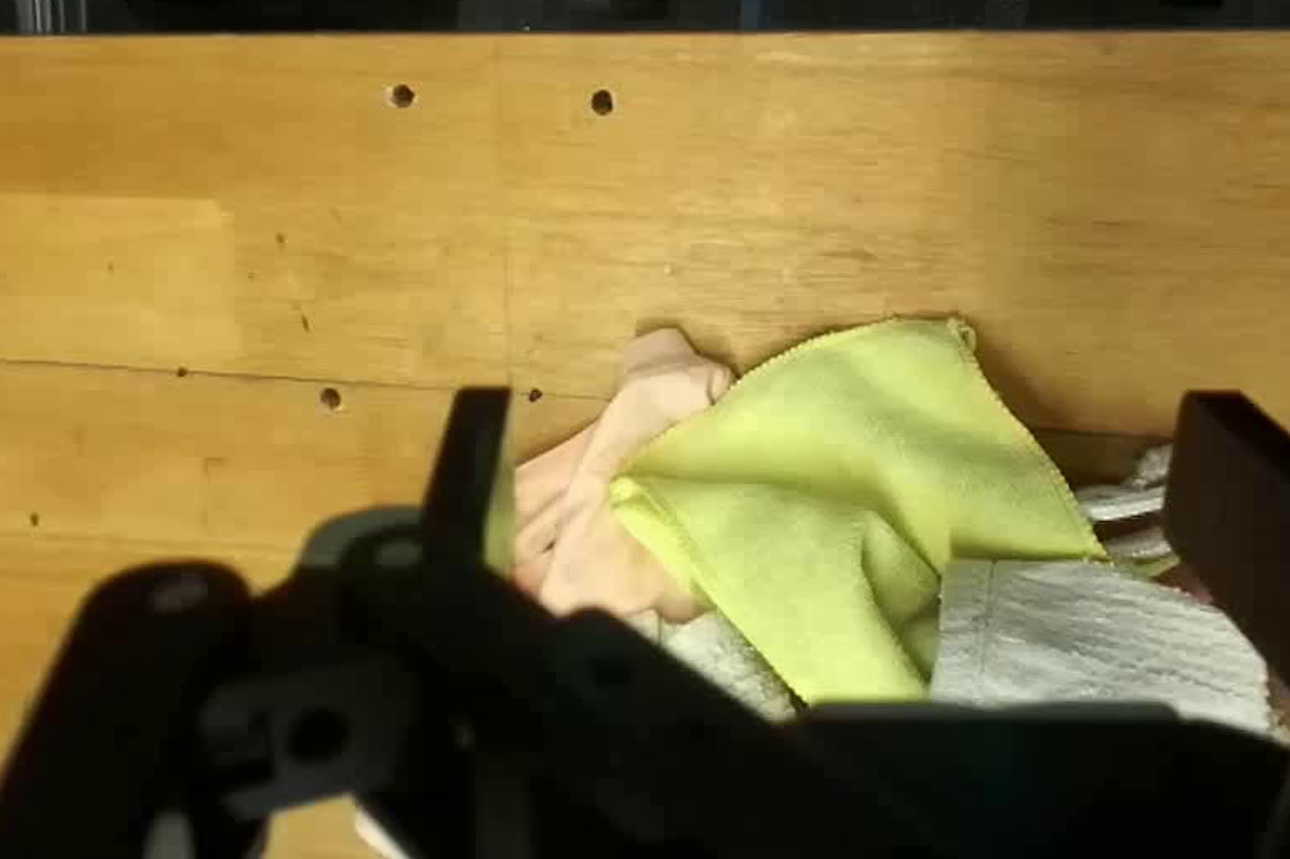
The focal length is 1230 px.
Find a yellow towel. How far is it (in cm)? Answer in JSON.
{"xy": [863, 473], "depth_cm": 41.9}
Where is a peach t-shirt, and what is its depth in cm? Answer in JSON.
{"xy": [592, 551], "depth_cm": 45.1}
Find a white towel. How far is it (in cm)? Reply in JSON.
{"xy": [1079, 635], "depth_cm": 37.1}
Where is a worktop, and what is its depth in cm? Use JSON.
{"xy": [41, 257], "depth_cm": 53.8}
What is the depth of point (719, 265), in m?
0.464
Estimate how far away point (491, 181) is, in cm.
47.8
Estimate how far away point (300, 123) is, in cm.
49.3
